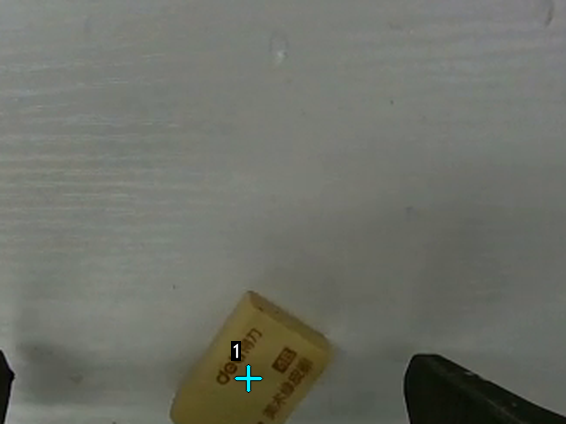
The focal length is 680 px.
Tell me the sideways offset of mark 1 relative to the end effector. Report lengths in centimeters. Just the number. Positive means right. 1.0
